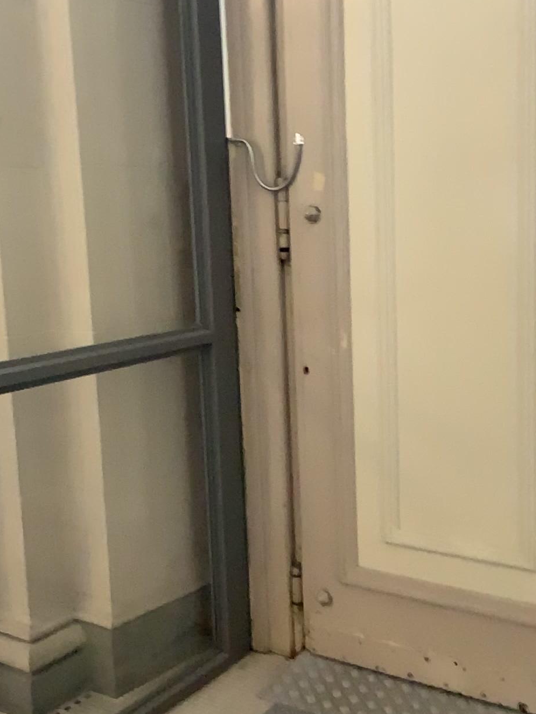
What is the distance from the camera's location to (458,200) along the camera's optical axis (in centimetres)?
268

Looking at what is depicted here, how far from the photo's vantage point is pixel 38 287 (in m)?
2.97

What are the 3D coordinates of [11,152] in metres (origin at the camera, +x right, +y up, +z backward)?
(-0.79, 0.63, -2.90)

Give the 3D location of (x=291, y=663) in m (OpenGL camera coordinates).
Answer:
(0.08, -1.03, -3.15)

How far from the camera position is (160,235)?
3.16 meters

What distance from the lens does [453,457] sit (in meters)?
2.80

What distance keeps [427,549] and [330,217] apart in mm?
1074

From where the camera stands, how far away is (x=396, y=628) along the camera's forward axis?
2.98 meters

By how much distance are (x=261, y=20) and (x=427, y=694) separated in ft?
7.10

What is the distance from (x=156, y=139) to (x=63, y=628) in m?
1.63

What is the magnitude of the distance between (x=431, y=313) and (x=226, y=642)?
1356 mm

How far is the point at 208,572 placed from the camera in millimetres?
3239

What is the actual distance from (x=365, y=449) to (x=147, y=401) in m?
0.74

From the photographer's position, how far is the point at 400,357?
2847 millimetres

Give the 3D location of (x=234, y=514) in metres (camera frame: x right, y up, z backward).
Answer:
(-0.11, -0.54, -3.20)

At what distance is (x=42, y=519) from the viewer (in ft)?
9.91

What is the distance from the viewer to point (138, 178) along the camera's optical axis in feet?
9.95
